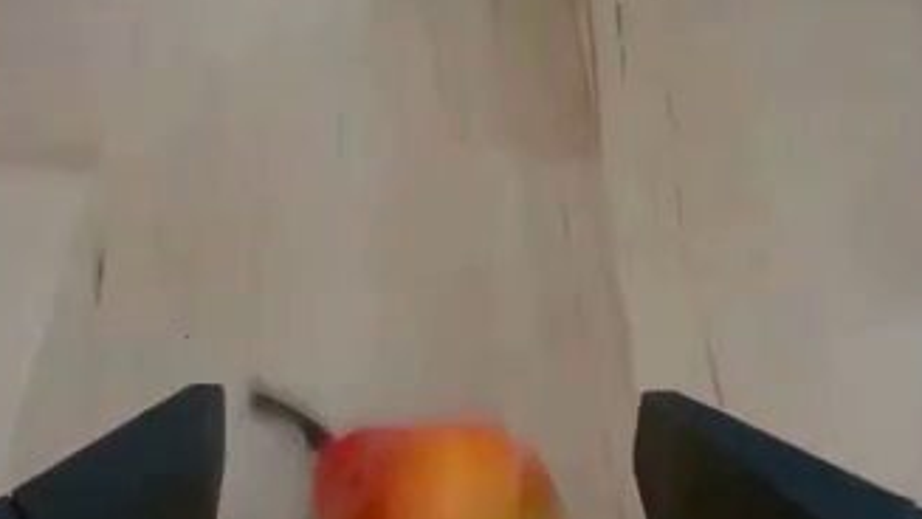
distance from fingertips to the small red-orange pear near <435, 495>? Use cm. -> The small red-orange pear near <435, 495> is 1.0 cm away.
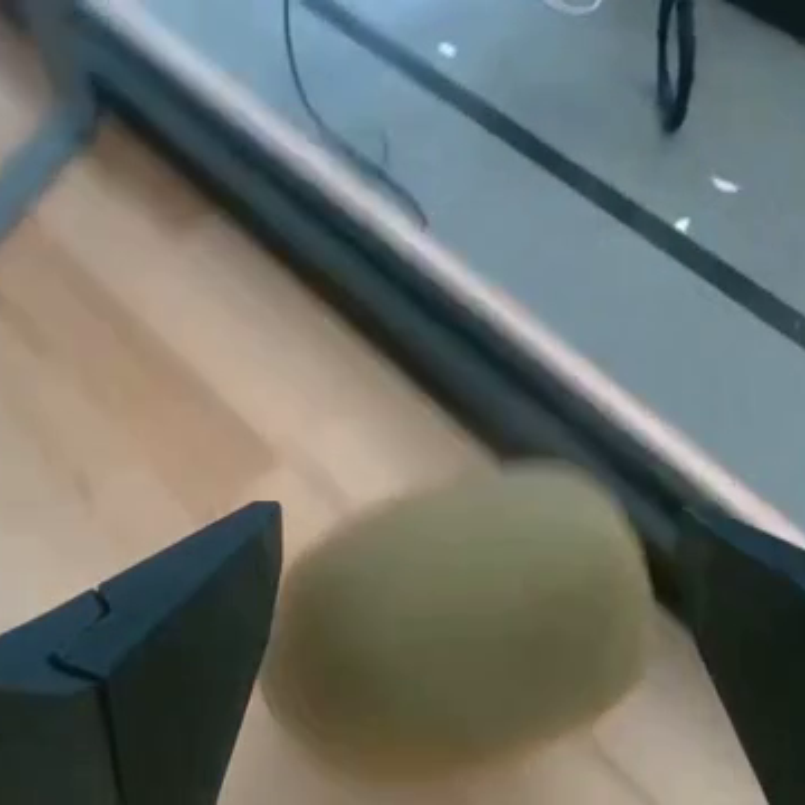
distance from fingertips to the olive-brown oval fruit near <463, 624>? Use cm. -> The olive-brown oval fruit near <463, 624> is 1.6 cm away.
